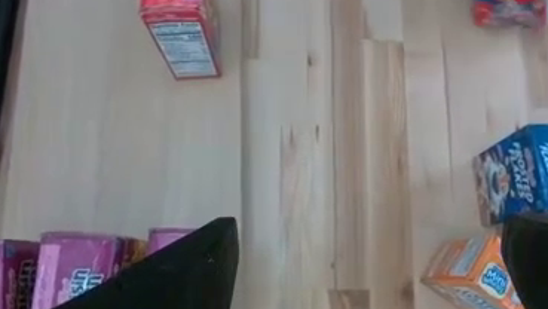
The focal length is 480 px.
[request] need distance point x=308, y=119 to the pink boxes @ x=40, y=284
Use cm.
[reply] approximately 28.4 cm
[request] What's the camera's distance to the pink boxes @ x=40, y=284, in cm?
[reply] approximately 30.0 cm
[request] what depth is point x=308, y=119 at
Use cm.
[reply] approximately 49.4 cm
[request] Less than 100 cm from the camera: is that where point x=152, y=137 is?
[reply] yes
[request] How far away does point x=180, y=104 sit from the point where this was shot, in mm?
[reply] approximately 462 mm
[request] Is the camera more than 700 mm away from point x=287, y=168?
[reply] no
